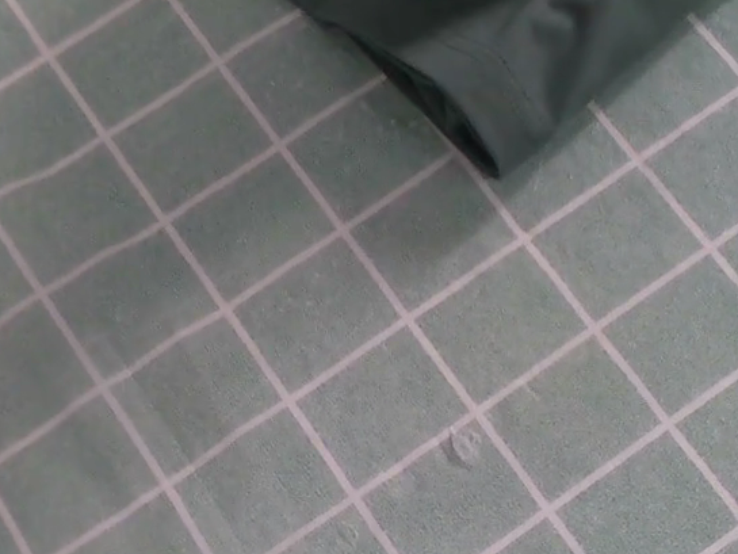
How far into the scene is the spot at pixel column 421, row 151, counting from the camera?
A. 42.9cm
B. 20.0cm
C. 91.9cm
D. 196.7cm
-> A. 42.9cm
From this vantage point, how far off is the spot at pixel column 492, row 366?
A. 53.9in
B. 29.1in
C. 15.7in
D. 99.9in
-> C. 15.7in
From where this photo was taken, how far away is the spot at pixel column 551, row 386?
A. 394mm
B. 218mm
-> A. 394mm
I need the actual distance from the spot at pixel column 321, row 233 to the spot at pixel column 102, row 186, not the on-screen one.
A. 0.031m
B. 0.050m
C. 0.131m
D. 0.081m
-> D. 0.081m
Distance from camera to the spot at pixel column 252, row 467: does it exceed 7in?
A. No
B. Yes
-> B. Yes
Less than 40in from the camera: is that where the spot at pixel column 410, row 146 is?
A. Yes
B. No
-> A. Yes
